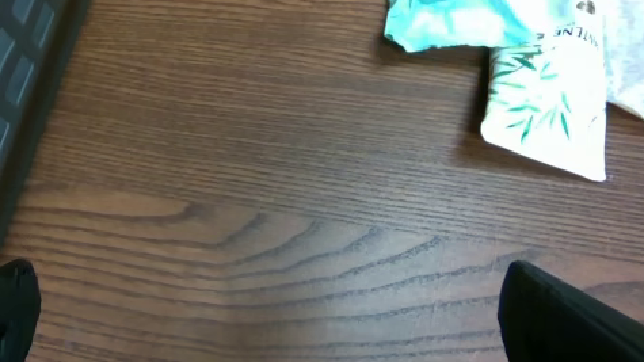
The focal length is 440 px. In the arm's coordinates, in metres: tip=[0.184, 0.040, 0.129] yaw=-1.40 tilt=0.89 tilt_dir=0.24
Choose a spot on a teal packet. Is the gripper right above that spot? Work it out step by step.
Teal packet: pixel (448, 7)
Where the gripper would land: (281, 313)
Gap right in the image ≈ 0.098 m
Gap up in the image ≈ 0.160 m
Image right, in the arm's axes = (cos(yaw), sin(yaw)) = (cos(-1.40), sin(-1.40)) = (0.170, -0.985)
Image up, in the arm's axes = (-sin(yaw), cos(yaw)) = (0.985, 0.170)
Move = gap right × image right + gap up × image up = 0.098 × (0.170, -0.985) + 0.160 × (0.985, 0.170) = (0.174, -0.069) m
Goal = tip + move = (0.184, 0.040) + (0.174, -0.069) = (0.358, -0.029) m
Length of the move = √(0.174² + (-0.069)²) = 0.187 m
Lined up (within 0.02 m)? 0.187 ≥ 0.02, so no
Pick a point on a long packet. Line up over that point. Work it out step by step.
Long packet: pixel (545, 122)
Where the gripper would land: (281, 313)
Gap right in the image ≈ 0.138 m
Gap up in the image ≈ 0.090 m
Image right, in the arm's axes = (cos(yaw), sin(yaw)) = (cos(-1.40), sin(-1.40)) = (0.170, -0.985)
Image up, in the arm's axes = (-sin(yaw), cos(yaw)) = (0.985, 0.170)
Move = gap right × image right + gap up × image up = 0.138 × (0.170, -0.985) + 0.090 × (0.985, 0.170) = (0.112, -0.121) m
Goal = tip + move = (0.184, 0.040) + (0.112, -0.121) = (0.296, -0.081) m
Length of the move = √(0.112² + (-0.121)²) = 0.165 m
Lined up to begin with (within 0.02 m)? 0.165 ≥ 0.02, so no
